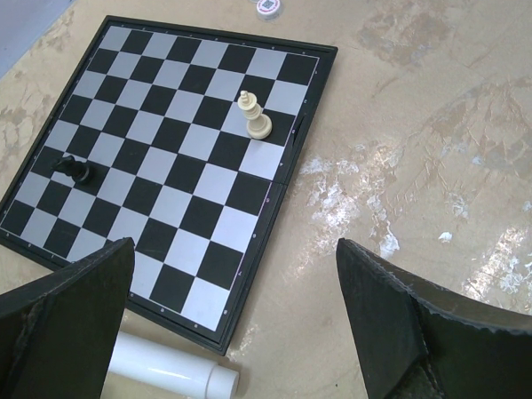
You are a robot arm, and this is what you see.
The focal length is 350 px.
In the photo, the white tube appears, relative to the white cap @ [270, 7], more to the left.
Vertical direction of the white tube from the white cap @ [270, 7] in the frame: down
